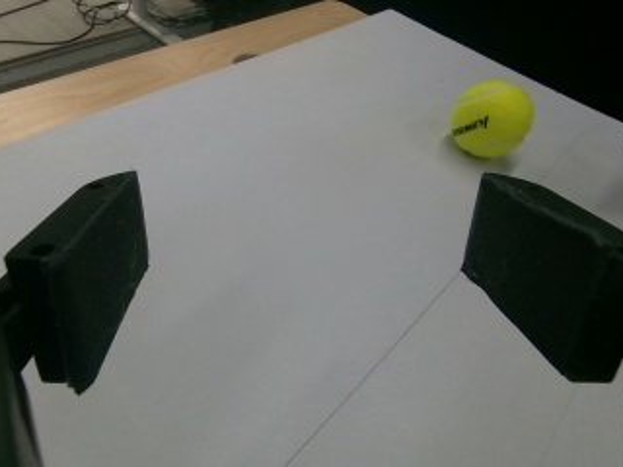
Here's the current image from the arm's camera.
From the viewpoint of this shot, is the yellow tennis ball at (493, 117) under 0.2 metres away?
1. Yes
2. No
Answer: 2
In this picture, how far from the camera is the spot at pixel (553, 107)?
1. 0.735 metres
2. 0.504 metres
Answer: 2
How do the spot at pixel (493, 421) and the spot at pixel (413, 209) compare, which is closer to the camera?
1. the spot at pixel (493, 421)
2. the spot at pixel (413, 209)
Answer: 1
